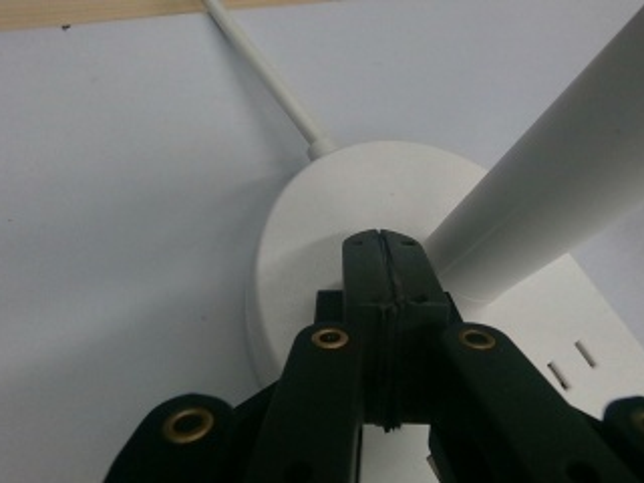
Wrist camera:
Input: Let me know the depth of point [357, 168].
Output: Roughly 0.130 meters from the viewpoint.
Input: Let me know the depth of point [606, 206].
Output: Roughly 0.068 meters from the viewpoint.
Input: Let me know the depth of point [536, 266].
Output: Roughly 0.088 meters from the viewpoint.
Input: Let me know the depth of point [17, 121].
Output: Roughly 0.145 meters from the viewpoint.
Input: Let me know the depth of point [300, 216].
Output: Roughly 0.118 meters from the viewpoint.
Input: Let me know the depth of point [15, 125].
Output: Roughly 0.144 meters from the viewpoint.
